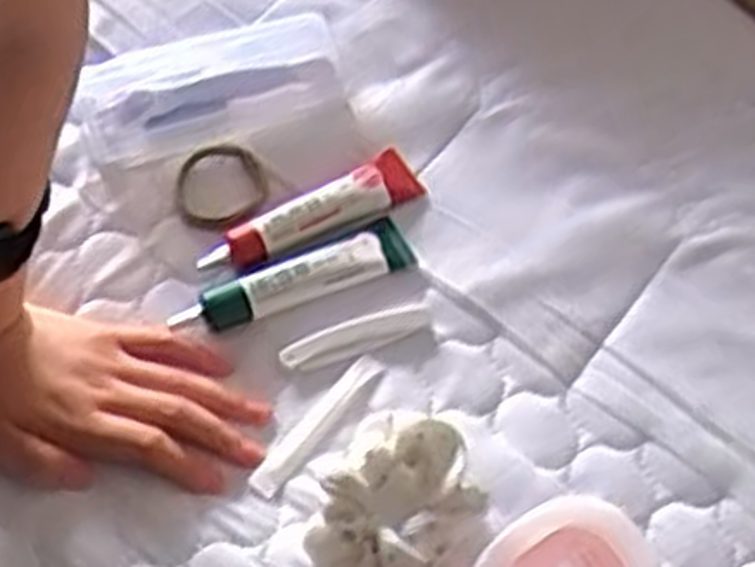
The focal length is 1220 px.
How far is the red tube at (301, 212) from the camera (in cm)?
64.1
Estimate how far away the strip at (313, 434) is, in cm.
59.8
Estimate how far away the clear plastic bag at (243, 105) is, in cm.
65.9
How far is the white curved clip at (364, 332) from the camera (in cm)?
61.8
